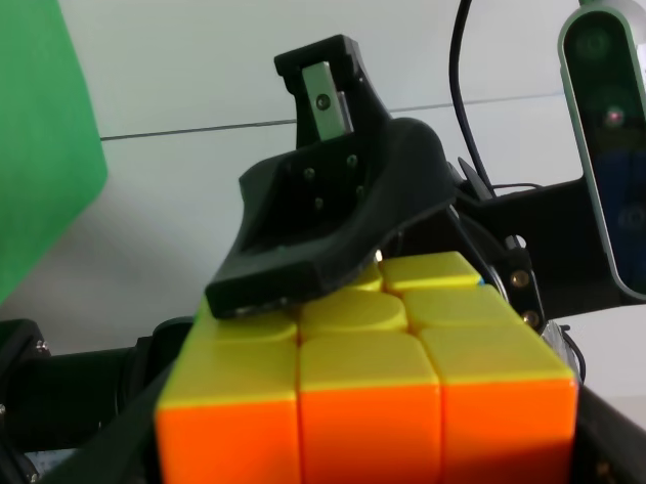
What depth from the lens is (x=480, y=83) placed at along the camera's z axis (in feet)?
1.967

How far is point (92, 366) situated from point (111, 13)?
1.035 ft

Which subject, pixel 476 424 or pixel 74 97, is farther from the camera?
pixel 74 97

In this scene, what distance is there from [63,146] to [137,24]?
12.8cm

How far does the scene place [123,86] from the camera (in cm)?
58.7

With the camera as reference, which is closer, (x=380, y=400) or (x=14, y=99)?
(x=380, y=400)

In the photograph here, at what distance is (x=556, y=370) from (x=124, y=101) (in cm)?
57.8

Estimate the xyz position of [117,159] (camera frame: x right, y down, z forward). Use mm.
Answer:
(-203, -82, 619)

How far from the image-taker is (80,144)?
57.1cm

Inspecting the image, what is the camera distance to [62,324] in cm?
70.7

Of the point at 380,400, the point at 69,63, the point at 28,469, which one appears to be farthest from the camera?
the point at 69,63

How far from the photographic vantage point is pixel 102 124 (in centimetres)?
60.3

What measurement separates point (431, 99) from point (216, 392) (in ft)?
1.830

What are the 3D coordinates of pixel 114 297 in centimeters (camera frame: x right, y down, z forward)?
(-23.1, 6.1, 69.2)

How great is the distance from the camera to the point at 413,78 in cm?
59.1

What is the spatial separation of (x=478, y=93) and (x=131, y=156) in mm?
344

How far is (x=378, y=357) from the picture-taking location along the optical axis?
8.5 cm

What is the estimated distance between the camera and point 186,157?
621 millimetres

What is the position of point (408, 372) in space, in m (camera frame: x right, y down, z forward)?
(0.011, 0.017, 0.080)

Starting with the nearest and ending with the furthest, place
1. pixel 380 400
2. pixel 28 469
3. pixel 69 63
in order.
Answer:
pixel 380 400 → pixel 28 469 → pixel 69 63

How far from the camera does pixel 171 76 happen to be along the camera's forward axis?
1.916ft

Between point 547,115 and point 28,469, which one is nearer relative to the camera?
point 28,469
